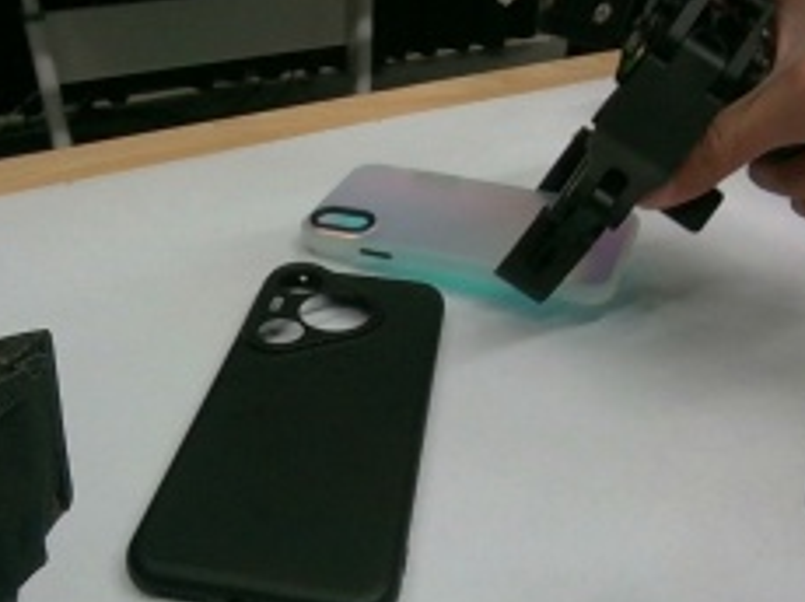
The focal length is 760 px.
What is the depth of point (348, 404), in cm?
26.3
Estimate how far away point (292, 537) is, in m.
0.217
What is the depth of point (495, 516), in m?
0.237
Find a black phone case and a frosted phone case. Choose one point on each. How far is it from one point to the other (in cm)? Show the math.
Black phone case: at (271, 537), depth ≈ 21.6 cm
Frosted phone case: at (411, 222), depth ≈ 36.2 cm
Gap across the image ≈ 12.2 cm
Depth gap = 36.2 − 21.6 = 14.6 cm
Straight-line distance = √(gap across the image² + depth gap²) = √(12.2² + 14.6²) = 19.0 cm
